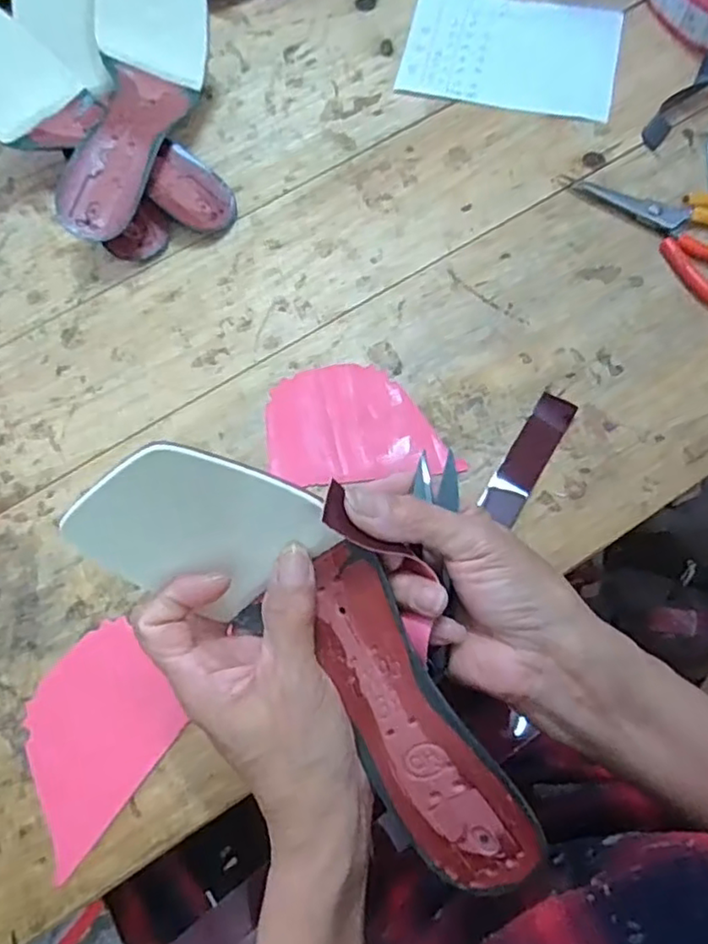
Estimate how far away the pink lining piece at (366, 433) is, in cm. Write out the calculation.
Endpoints: (266, 447), (446, 447)
Real size ≈ 12.3 cm
Size in the image = 446 − 266 = 180 px
Focal length ≈ 640 px
Depth = focal length × real size / size in the image = 640 × 12.3 / 180 = 43.7 cm
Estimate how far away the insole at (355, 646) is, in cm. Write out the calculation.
Endpoints: (109, 472), (541, 862)
Real size ≈ 25.4 cm
Size in the image = √((541 − 109)² + (862 − 472)²) = 582 px
Depth = focal length × real size / size in the image = 640 × 25.4 / 582 = 27.9 cm
